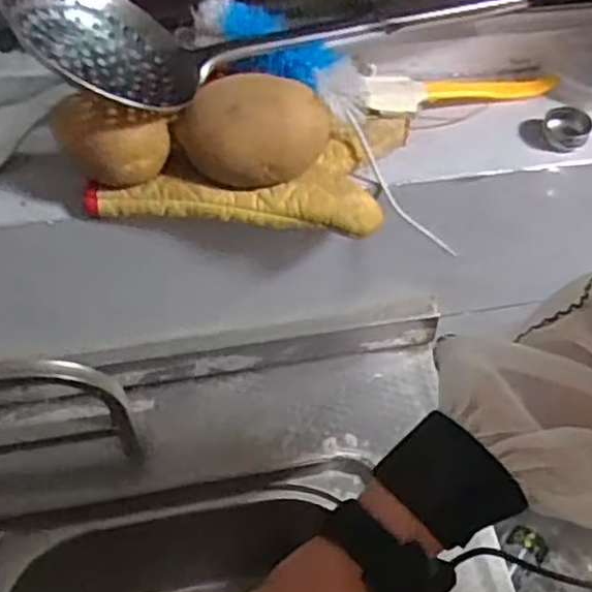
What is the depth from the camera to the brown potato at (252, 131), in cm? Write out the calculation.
Opposite edges: (171, 131), (332, 131)
Physical size parallel to the image plane ≈ 11.3 cm
Size in pixels = 332 - 171 = 161 px
Focal length ≈ 740 px
Distance = focal length × physical size / size in pixels = 740 × 11.3 / 161 = 51.9 cm
